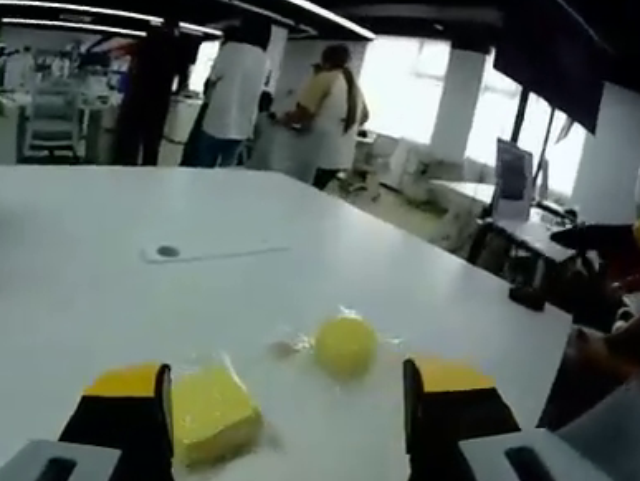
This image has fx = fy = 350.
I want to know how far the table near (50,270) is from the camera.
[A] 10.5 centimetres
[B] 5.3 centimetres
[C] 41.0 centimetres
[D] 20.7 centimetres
C
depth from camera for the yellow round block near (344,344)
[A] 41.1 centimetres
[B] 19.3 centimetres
A
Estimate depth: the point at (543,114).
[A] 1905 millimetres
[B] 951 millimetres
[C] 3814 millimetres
C
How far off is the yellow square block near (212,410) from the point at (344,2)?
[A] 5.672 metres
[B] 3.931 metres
A
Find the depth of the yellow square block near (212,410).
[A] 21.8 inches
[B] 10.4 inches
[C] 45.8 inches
B
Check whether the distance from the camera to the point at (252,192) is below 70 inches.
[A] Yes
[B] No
A
